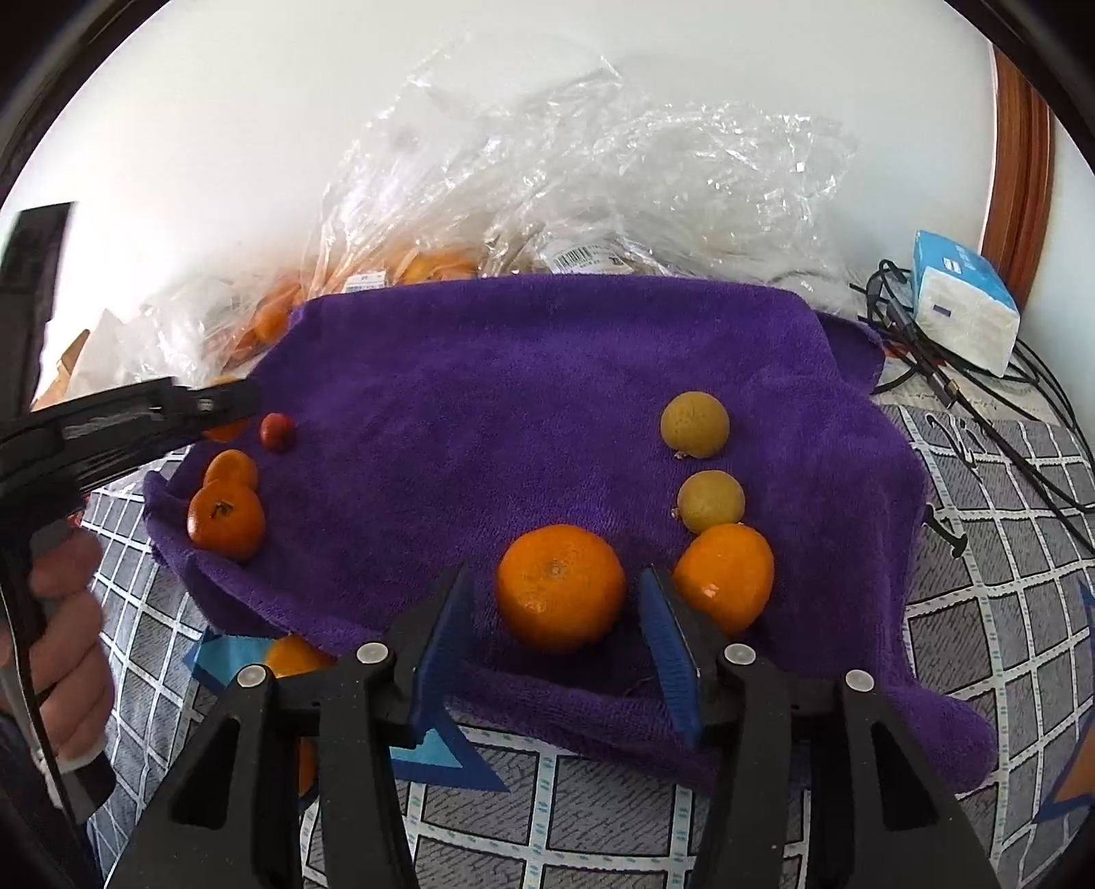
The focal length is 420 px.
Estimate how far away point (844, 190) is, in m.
0.252
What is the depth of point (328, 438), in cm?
21.2
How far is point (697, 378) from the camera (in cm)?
19.6
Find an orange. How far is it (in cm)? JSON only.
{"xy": [560, 581], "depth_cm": 11.5}
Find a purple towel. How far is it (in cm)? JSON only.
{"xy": [469, 415], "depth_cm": 20.5}
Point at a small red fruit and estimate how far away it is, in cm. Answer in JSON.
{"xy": [279, 430], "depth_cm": 20.4}
